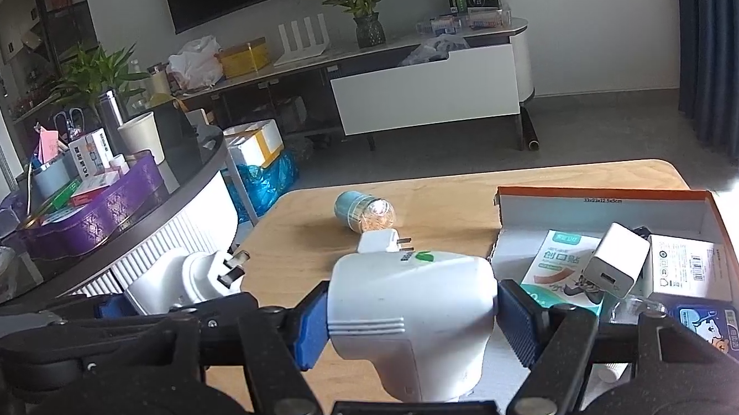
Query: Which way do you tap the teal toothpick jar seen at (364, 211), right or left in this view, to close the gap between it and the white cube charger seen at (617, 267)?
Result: right
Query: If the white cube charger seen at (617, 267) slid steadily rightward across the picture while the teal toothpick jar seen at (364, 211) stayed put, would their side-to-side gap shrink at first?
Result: no
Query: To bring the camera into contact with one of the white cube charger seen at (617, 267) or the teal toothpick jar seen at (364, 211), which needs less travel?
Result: the white cube charger
